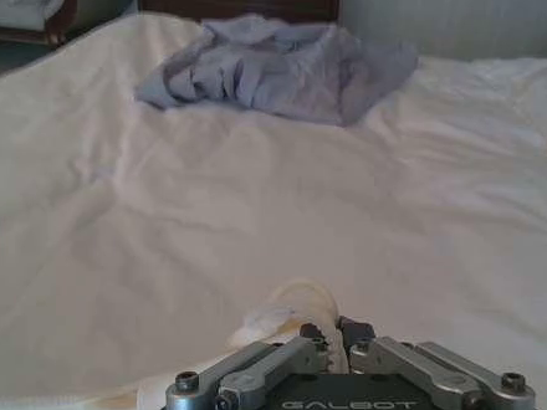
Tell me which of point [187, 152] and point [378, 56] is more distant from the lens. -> point [378, 56]
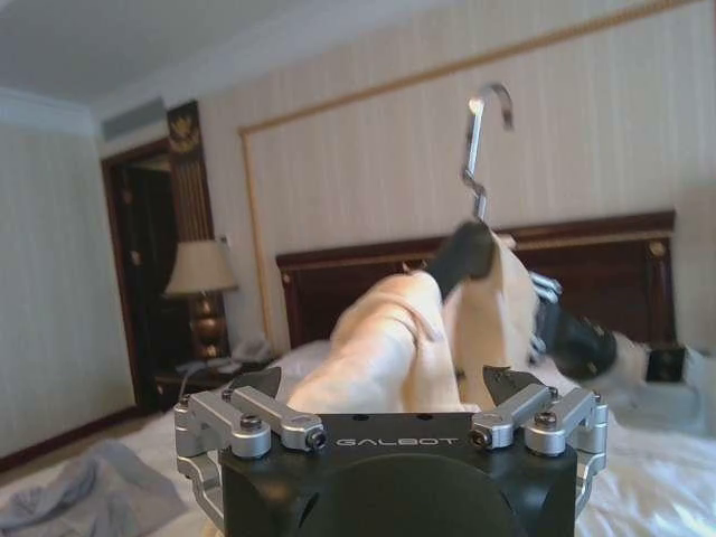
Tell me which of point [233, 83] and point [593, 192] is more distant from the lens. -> point [233, 83]
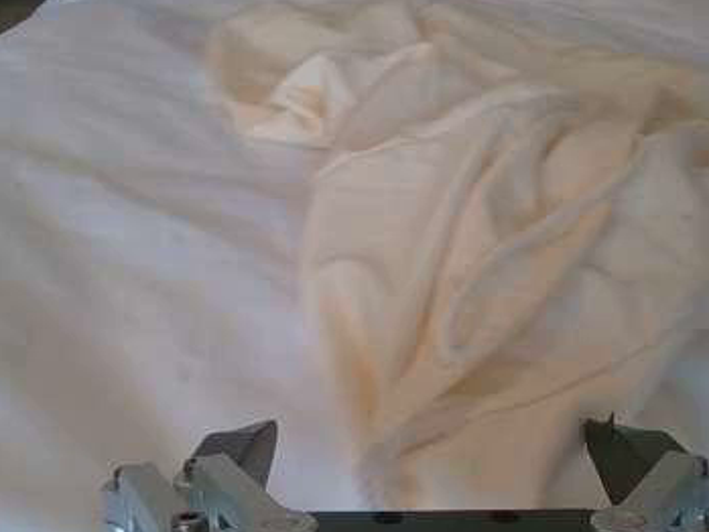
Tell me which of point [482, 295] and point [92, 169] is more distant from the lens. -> point [92, 169]
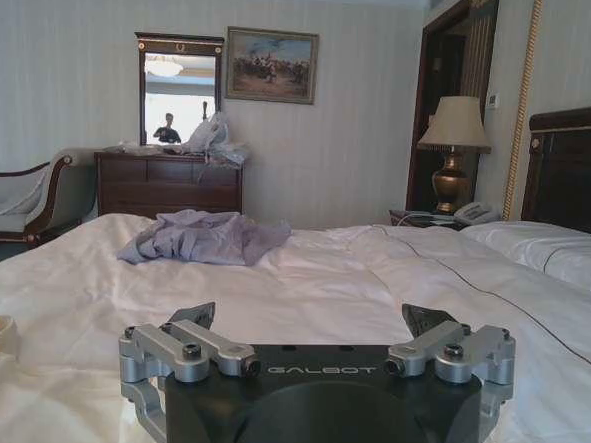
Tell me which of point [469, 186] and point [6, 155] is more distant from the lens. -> point [6, 155]
